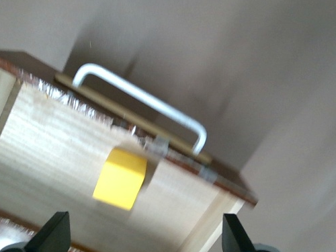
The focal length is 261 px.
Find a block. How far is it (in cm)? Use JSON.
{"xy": [120, 178], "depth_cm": 30.3}
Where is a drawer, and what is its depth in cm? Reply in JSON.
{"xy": [49, 144], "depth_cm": 34.3}
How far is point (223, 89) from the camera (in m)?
0.435
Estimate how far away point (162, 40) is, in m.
0.414
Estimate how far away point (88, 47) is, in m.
0.419
